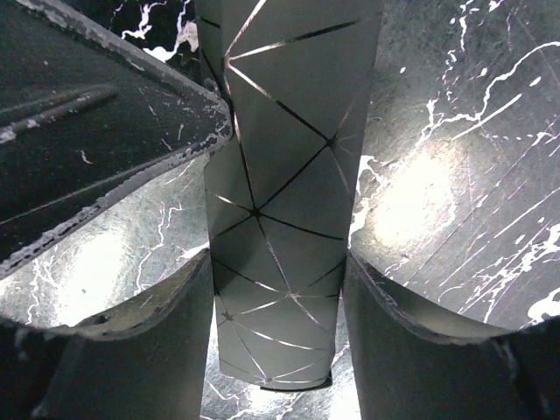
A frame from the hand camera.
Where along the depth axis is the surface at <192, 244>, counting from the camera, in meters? 0.163
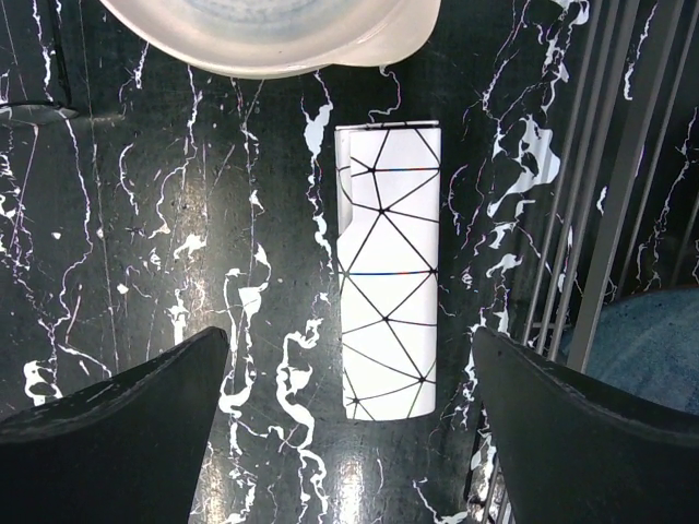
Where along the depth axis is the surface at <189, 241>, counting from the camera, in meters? 0.256
